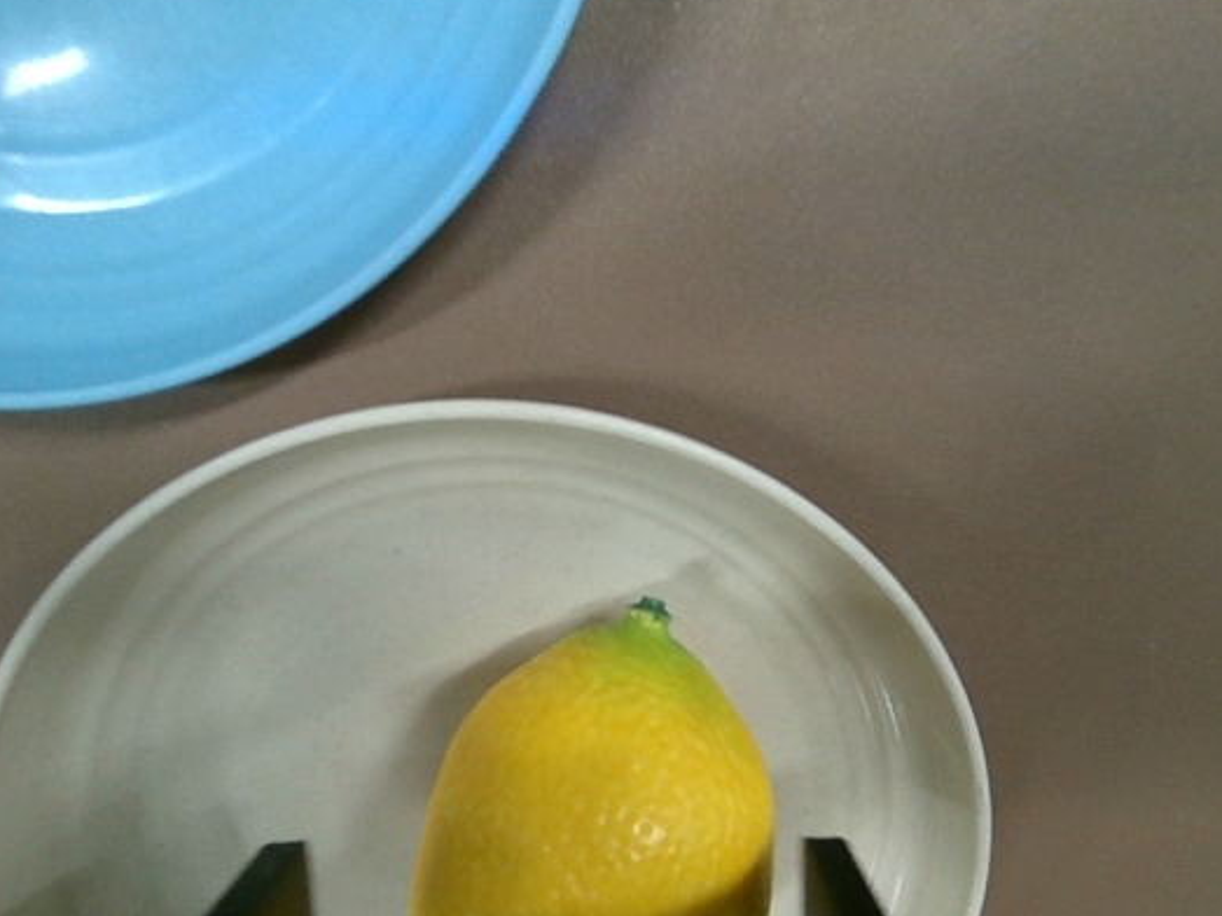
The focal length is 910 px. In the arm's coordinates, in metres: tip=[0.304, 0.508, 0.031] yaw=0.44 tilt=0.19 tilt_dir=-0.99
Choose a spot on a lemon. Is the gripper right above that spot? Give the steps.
Lemon: at (594, 849)
Spot straight below the gripper: (558, 858)
Offset right in the image ~ 0.007 m
Offset up in the image ~ 0.019 m
Image right, in the arm's axes = (cos(yaw), sin(yaw)) = (cos(0.44), sin(0.44)) = (0.905, 0.426)
Image up, in the arm's axes = (-sin(yaw), cos(yaw)) = (-0.426, 0.905)
Move = offset right * image right + offset up * image up = 0.007 * (0.905, 0.426) + 0.019 * (-0.426, 0.905) = (-0.002, 0.020) m
New position = tip + move = (0.304, 0.508) + (-0.002, 0.020) = (0.302, 0.528) m
Distance to move = sqrt((-0.002)**2 + 0.020**2) = 0.02010 m
Lined up (within 0.02 m)? 0.02010 >= 0.02, so no
